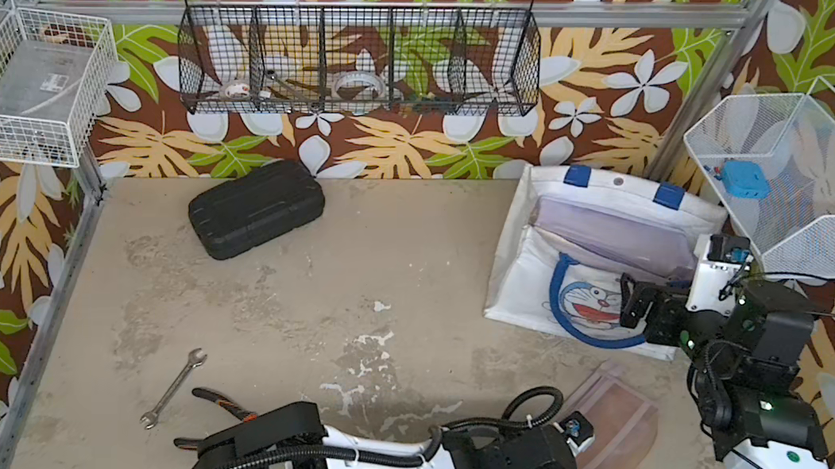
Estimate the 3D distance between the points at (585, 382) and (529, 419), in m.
0.358
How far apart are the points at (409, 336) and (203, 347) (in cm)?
35.3
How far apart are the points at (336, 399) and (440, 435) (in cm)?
30.5
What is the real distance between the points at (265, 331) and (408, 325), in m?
0.251
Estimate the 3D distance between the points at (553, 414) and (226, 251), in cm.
65.0
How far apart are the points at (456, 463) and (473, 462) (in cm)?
4.1
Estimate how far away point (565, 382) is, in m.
0.956
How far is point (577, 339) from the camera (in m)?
0.925
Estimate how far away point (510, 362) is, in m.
0.978
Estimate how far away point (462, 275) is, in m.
1.092
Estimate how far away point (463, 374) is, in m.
0.961
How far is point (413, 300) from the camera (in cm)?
105.4
